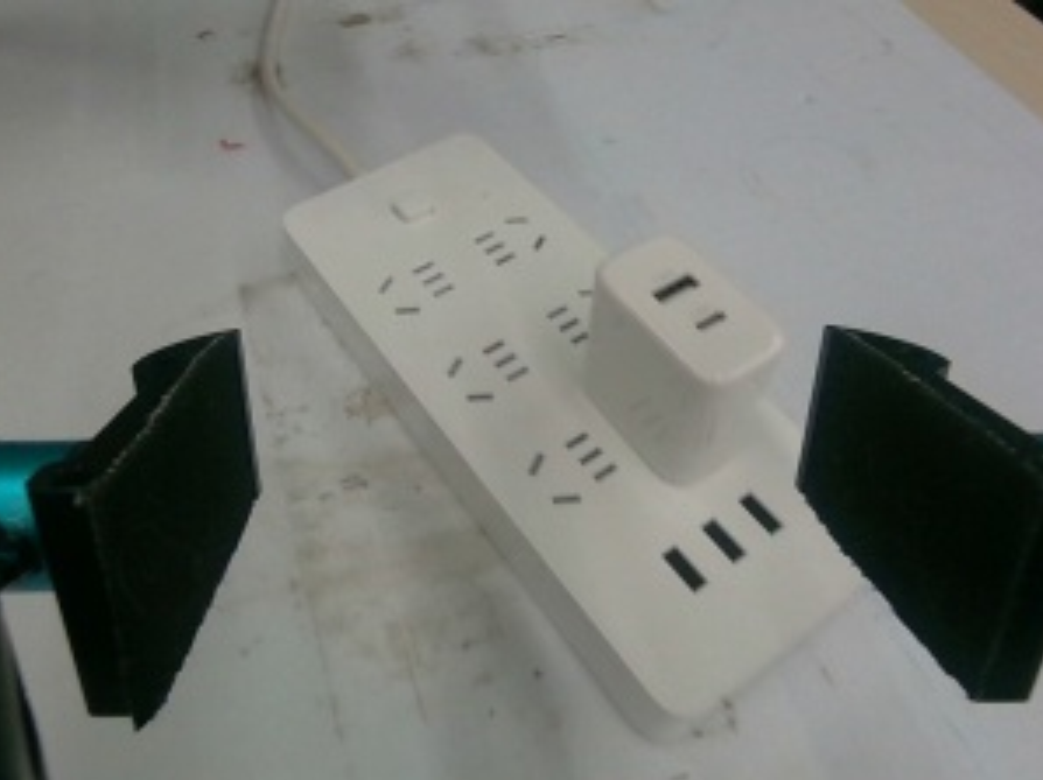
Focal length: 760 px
If a grasp were aimed at the exact centre of this view, on which side of the gripper would the white plug adapter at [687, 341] be, right or left?

Right

Pushing the white plug adapter leftward: does that bring it nearer the image centre?

Yes

Between the white power strip and the image centre, which has the smaller pixel x-coordinate, the centre or the object?

The centre

